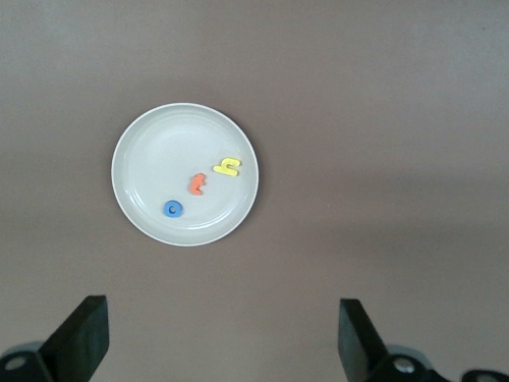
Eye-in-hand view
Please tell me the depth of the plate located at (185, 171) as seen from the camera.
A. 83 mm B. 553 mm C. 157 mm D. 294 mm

B

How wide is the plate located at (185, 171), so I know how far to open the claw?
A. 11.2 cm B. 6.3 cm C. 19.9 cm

C

